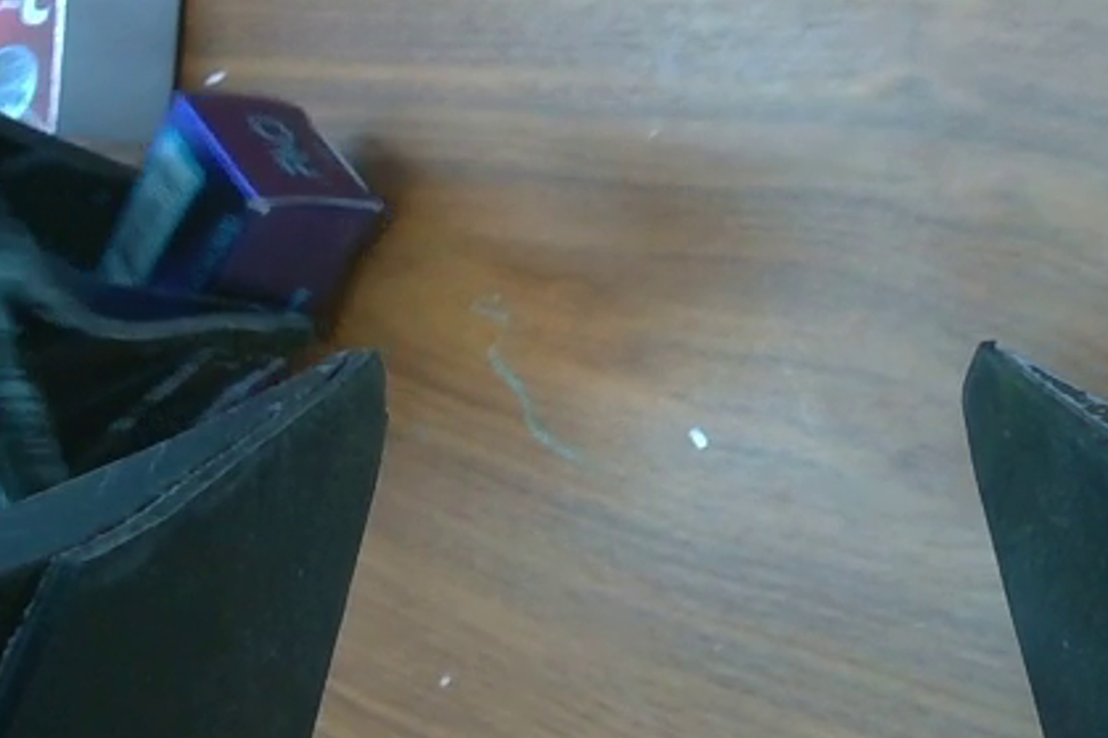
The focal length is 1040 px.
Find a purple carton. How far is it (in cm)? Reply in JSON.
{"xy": [247, 207], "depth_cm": 25.7}
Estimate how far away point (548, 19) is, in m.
0.285
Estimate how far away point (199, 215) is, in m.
0.263
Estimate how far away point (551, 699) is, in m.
0.278
